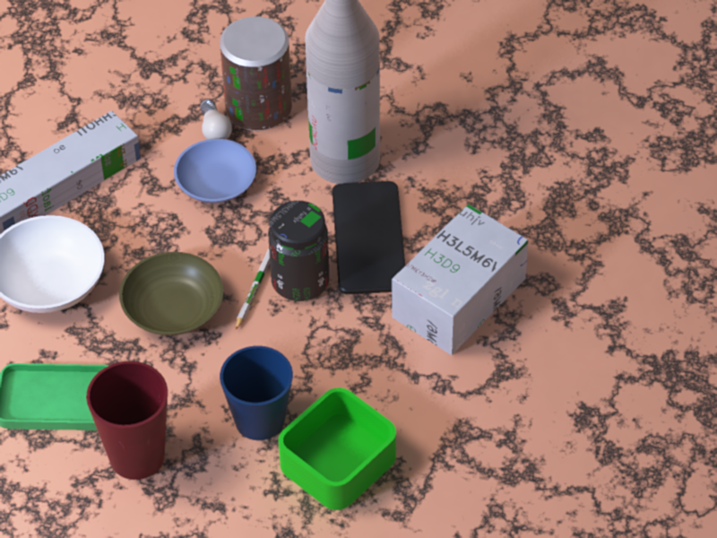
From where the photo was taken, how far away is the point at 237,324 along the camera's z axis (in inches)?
88.99

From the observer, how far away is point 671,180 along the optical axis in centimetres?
238.1

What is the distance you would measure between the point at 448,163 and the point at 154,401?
18.28 inches

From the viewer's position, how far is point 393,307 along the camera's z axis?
88.77 inches

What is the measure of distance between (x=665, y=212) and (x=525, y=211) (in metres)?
0.148

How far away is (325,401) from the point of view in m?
2.162

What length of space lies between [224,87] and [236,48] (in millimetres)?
65

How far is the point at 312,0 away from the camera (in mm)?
2555

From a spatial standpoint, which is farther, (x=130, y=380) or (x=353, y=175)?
(x=353, y=175)

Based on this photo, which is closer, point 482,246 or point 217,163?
point 482,246

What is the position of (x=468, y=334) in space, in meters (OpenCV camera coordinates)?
(0.111, 0.066, 2.247)

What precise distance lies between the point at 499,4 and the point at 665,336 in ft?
1.635

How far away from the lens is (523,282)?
2.298 meters

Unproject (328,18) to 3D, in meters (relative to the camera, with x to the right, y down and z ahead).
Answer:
(-0.030, -0.251, 2.217)

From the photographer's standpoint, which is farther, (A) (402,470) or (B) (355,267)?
(B) (355,267)

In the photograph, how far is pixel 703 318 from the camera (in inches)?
89.21

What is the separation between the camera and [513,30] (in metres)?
2.523
